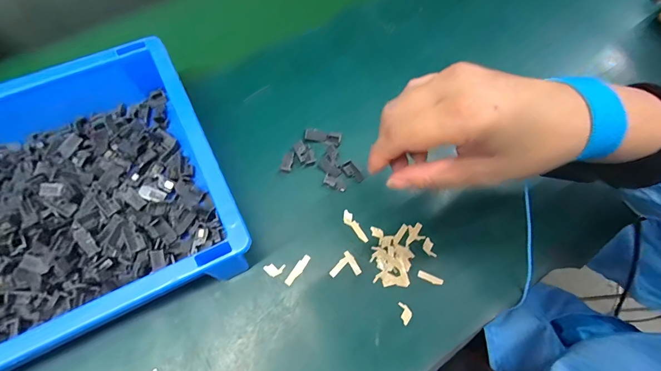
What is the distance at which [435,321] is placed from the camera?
27.7 cm

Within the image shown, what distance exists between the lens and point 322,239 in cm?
29.7

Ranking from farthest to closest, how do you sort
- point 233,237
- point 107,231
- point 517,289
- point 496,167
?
point 517,289, point 107,231, point 233,237, point 496,167

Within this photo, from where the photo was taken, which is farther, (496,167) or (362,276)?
(362,276)

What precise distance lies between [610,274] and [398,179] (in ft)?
1.995

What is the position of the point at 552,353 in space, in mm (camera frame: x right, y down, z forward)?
(204, 155, 306)

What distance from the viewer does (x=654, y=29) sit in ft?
1.369

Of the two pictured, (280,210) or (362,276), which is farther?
(280,210)

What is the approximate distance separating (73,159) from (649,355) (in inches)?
16.84

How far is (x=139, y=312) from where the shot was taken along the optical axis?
25.9 cm

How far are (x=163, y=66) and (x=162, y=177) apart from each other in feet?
0.300

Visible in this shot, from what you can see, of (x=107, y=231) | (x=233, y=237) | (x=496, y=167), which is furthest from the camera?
(x=107, y=231)

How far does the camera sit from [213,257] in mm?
218

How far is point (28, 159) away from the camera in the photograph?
27.9cm

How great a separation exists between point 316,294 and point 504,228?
183 millimetres

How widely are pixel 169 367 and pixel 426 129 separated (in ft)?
0.832

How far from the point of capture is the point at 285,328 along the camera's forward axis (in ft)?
0.880

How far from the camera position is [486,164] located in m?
0.181

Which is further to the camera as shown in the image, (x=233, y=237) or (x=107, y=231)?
(x=107, y=231)

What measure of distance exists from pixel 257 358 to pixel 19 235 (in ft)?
0.653

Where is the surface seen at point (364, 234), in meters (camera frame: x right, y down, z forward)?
(0.030, 0.044, 0.298)

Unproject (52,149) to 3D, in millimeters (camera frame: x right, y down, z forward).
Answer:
(-237, -31, 283)

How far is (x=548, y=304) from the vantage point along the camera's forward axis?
0.370 meters
